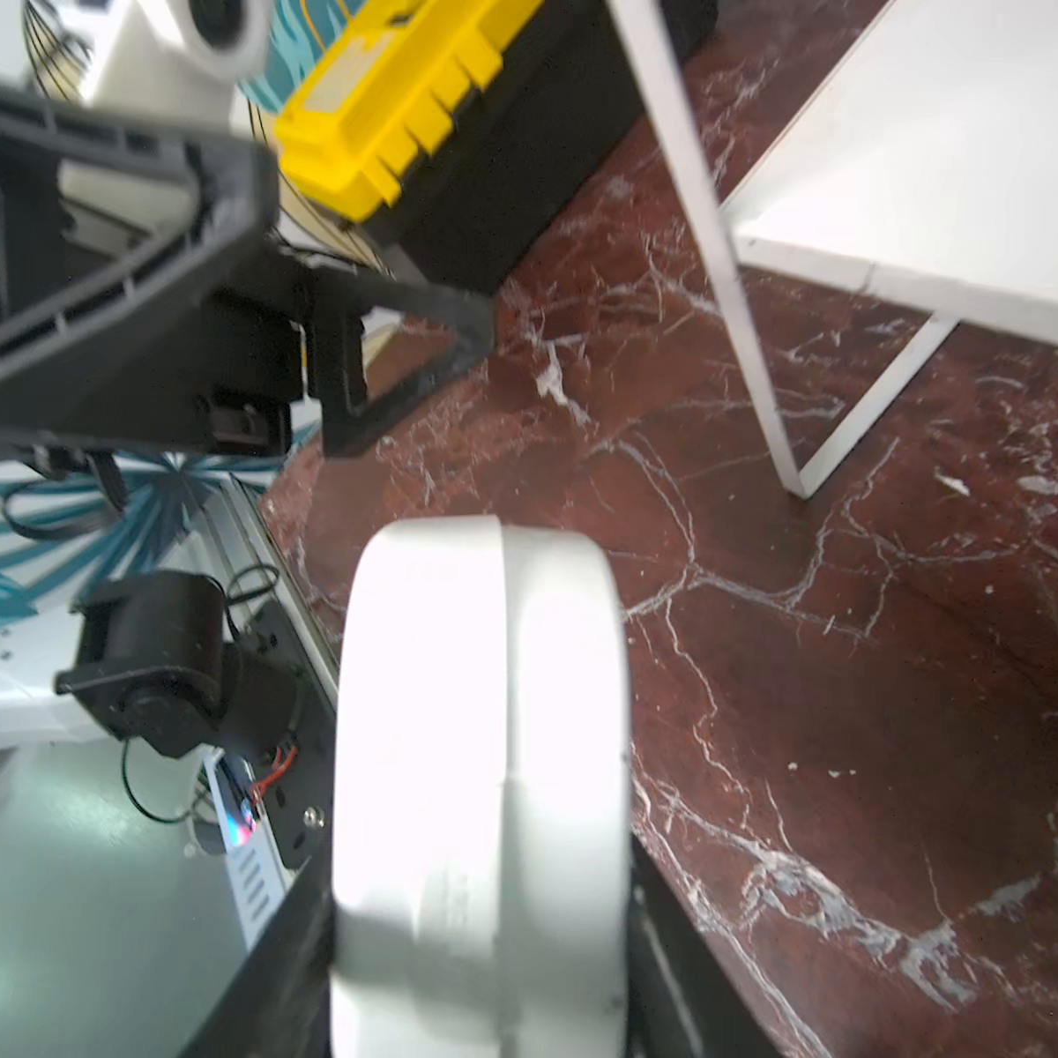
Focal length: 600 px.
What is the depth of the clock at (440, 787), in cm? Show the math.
Physical size: about 3.8 cm
Edges: (334, 786), (630, 790)
Size in the image = sqrt((630 - 334)^2 + (790 - 786)^2) = 296 px
Depth = focal length * physical size / size in the image = 600 * 3.8 / 296 = 7.7 cm
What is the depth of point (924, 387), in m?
0.29
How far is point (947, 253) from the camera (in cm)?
14.1
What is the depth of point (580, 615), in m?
0.08
